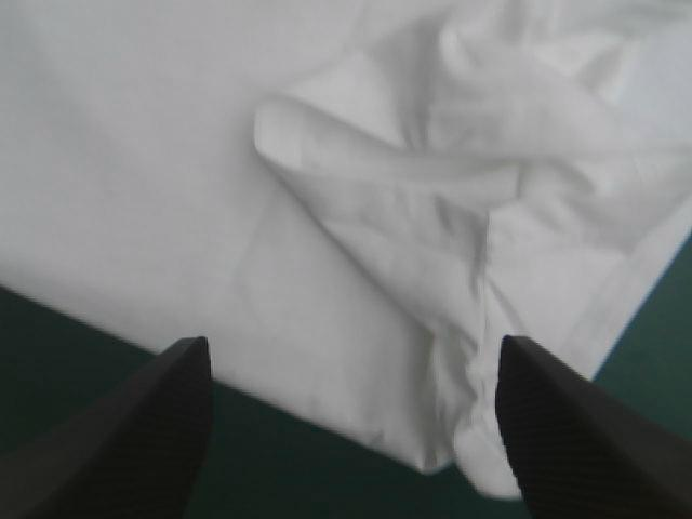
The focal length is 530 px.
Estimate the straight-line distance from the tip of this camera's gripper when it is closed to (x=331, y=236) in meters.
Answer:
0.107

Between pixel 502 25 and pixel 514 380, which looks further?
pixel 502 25

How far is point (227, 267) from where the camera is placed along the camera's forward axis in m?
0.229

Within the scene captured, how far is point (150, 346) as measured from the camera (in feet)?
0.780

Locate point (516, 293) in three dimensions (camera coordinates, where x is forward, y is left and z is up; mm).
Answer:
(225, -72, -25)

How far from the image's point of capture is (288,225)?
22.5cm

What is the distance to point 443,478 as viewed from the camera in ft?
0.802

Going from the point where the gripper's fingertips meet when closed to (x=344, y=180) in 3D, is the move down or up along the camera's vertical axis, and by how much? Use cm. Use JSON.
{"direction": "up", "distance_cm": 5.5}

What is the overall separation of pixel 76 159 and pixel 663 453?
0.738 ft

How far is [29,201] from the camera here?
228mm

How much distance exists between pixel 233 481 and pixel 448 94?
0.649 ft

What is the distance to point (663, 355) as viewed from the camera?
227mm

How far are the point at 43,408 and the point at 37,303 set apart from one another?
0.050 meters

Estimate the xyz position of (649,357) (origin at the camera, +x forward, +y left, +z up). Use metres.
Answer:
(0.228, -0.129, -0.052)

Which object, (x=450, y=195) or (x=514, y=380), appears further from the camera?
(x=450, y=195)

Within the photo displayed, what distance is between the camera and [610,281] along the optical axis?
0.729 ft

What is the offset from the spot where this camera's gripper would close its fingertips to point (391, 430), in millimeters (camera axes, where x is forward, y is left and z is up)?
(118, -20, -56)

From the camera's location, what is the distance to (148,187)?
0.738 ft

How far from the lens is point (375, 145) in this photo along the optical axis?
0.217 metres

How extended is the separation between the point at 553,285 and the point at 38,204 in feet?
0.719

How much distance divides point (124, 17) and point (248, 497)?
8.53 inches

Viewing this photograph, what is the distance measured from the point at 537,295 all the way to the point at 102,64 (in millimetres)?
202

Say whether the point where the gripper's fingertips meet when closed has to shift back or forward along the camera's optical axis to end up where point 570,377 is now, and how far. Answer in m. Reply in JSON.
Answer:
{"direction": "back", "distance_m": 0.025}

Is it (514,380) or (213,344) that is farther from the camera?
(213,344)

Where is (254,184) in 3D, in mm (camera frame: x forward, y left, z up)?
(223, 38, 21)
